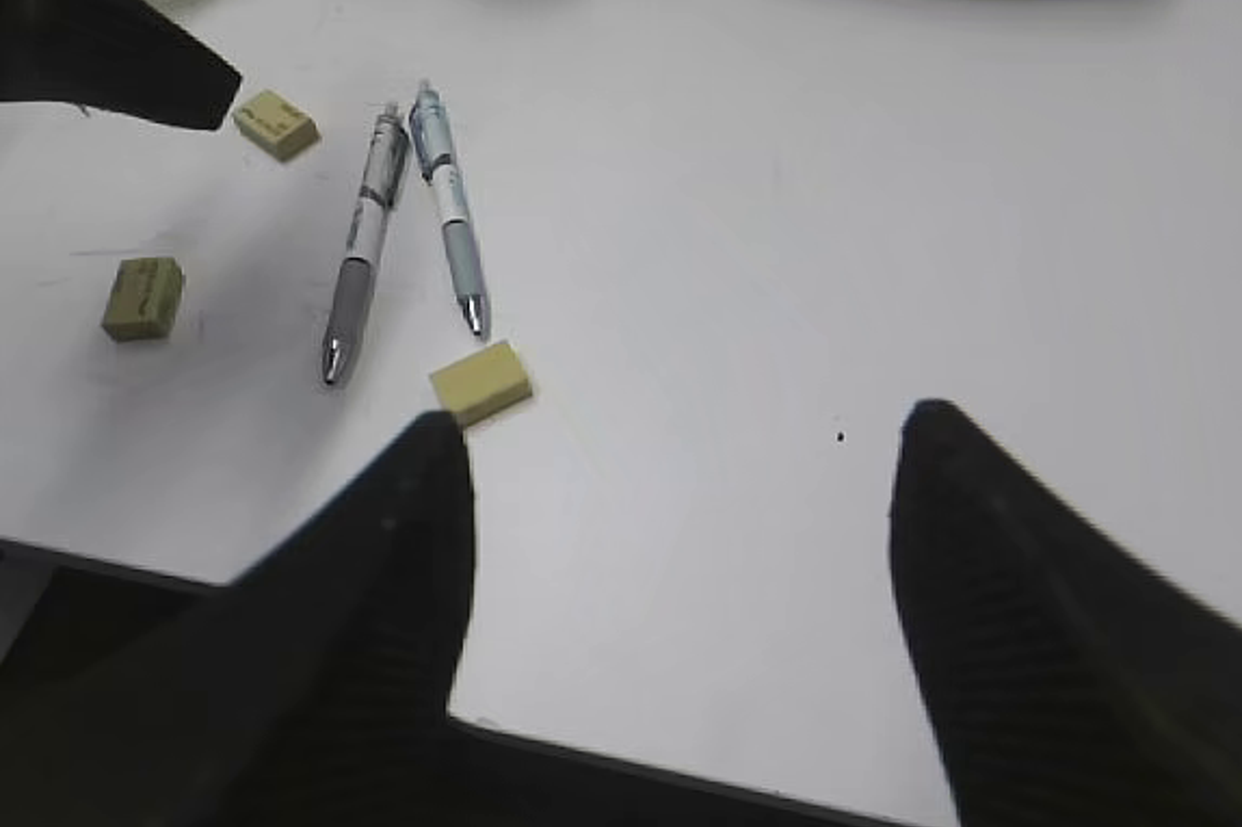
width (the eraser at (487, 384)): 2.9 cm
depth reading for the eraser at (487, 384): 36.2 cm
